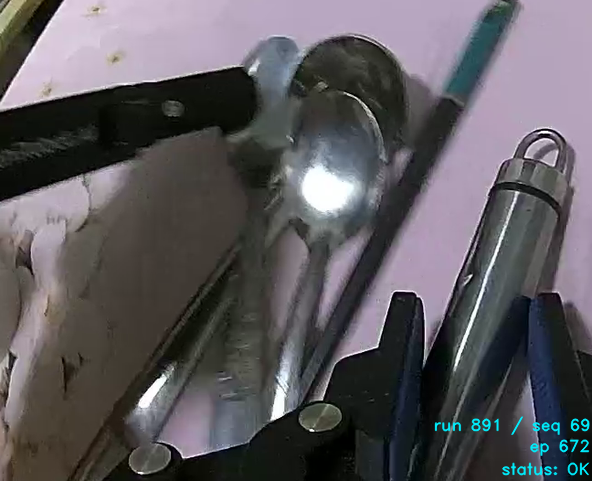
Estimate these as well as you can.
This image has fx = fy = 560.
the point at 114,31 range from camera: 31.0 centimeters.
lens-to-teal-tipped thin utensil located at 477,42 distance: 16.3 centimeters.
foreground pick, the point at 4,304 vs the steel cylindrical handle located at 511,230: The steel cylindrical handle located at 511,230.
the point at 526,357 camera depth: 11.5 centimeters.
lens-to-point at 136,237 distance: 21.2 centimeters.
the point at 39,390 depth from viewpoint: 21.2 centimeters.
